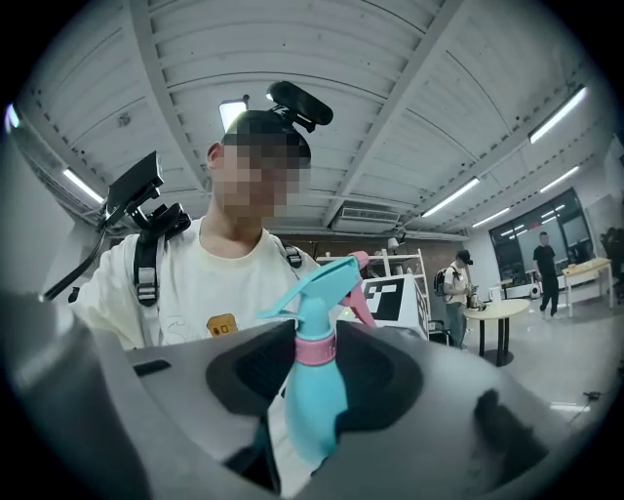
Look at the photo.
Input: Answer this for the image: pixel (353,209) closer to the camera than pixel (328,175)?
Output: no
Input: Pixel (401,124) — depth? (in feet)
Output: 4.0 feet
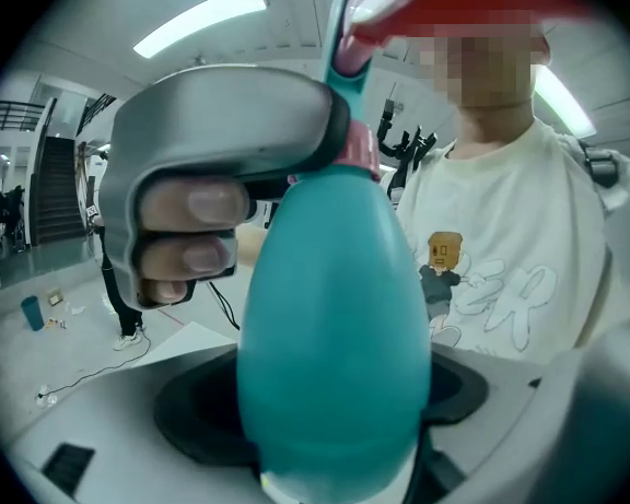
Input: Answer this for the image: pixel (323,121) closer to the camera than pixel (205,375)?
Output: no
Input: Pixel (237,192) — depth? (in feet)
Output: 0.4 feet
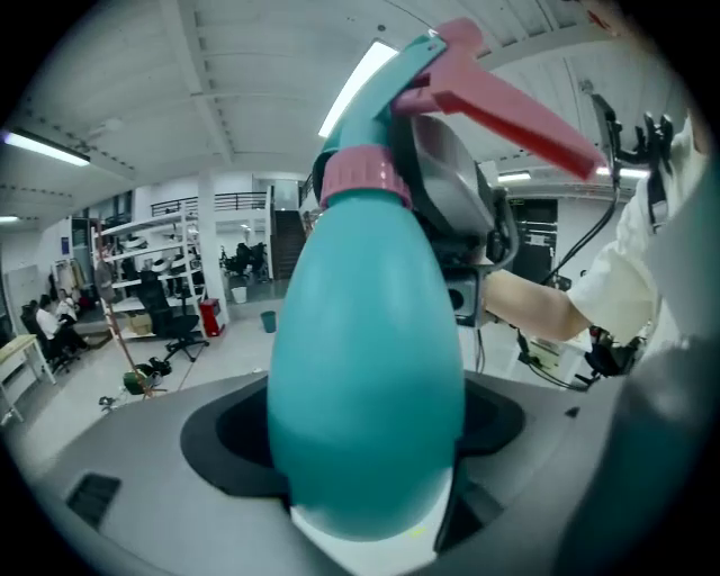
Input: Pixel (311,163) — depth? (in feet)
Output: 9.1 feet
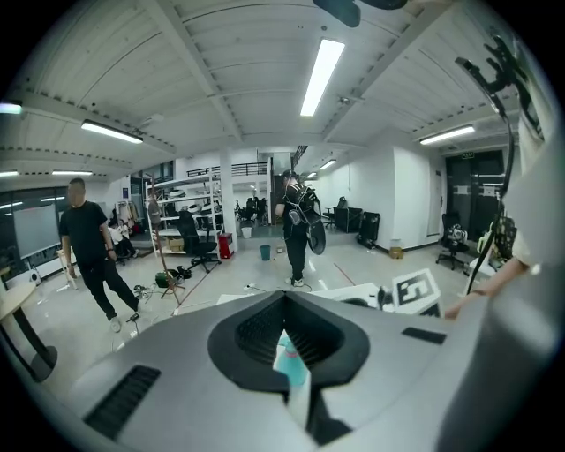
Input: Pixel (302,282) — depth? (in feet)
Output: 6.6 feet
